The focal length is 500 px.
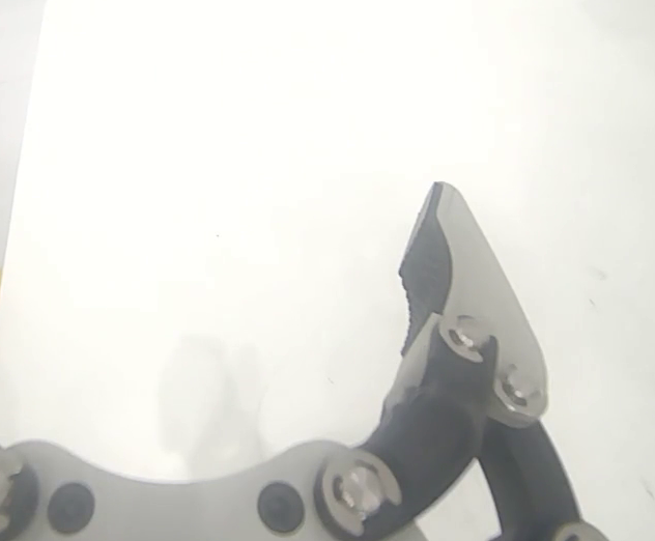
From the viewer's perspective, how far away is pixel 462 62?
1.088ft

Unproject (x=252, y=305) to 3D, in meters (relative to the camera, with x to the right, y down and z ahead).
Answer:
(-0.037, 0.018, 0.259)

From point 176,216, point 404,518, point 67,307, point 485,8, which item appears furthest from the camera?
point 485,8

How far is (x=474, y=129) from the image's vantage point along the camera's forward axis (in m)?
0.309

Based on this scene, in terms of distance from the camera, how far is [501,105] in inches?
12.46

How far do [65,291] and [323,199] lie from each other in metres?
0.153

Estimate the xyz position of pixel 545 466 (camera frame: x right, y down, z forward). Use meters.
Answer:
(0.031, 0.028, 0.089)

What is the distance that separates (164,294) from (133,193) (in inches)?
2.75

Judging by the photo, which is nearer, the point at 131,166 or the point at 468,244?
the point at 468,244

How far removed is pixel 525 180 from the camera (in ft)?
0.968

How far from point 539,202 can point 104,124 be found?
0.262 m

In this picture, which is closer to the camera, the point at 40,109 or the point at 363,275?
the point at 363,275

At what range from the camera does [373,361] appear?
0.827ft

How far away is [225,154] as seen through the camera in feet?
0.973

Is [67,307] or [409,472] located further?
[67,307]

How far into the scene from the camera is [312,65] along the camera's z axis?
0.329 meters

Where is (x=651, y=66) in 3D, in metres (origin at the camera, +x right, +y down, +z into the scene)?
(0.195, -0.122, 0.330)

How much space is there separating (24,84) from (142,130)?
1.275m

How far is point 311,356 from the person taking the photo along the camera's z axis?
25.1cm

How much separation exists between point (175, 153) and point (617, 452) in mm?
253

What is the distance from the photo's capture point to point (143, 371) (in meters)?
0.243

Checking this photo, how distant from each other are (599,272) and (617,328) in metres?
0.027

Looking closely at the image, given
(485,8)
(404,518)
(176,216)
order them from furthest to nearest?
(485,8)
(176,216)
(404,518)
